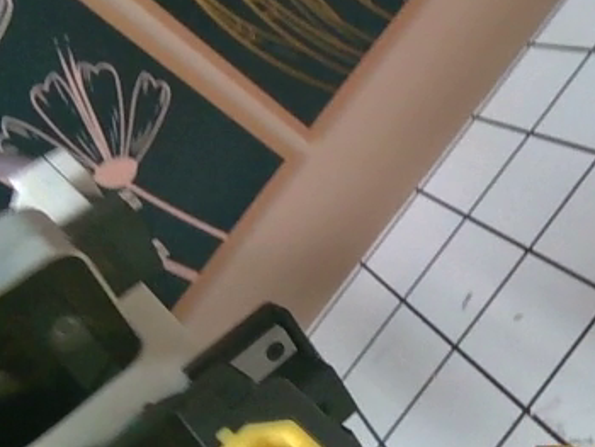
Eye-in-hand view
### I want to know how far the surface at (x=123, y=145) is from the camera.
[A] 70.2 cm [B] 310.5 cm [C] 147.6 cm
[A]

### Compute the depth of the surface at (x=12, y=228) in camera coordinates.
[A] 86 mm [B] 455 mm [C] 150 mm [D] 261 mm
[C]

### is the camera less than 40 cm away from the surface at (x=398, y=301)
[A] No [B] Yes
[A]

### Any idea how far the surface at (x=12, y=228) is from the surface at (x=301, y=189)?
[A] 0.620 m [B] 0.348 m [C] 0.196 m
[A]

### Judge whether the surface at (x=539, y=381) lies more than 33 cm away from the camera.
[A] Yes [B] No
[A]

